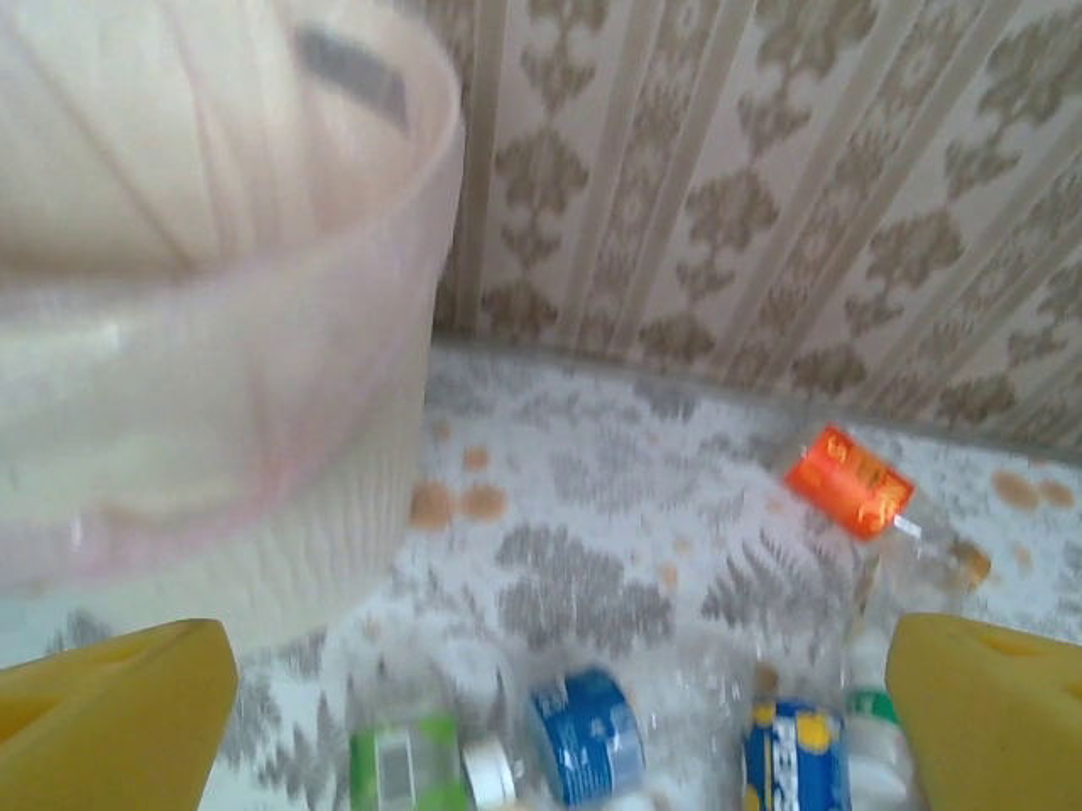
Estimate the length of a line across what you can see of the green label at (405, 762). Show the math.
Physical size ≈ 5.3 cm
Edges: (350, 762), (459, 762)
Size in the image = 459 - 350 = 109 px
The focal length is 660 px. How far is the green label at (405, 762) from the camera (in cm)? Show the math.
Depth = focal length * physical size / size in the image = 660 * 5.3 / 109 = 32.1 cm
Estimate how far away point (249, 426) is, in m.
0.204
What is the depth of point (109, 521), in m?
0.208
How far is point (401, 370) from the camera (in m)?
0.266
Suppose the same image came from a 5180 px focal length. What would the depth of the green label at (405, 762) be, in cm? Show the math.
Depth = focal length * physical size / size in the image = 5180 * 5.3 / 109 = 251.9 cm
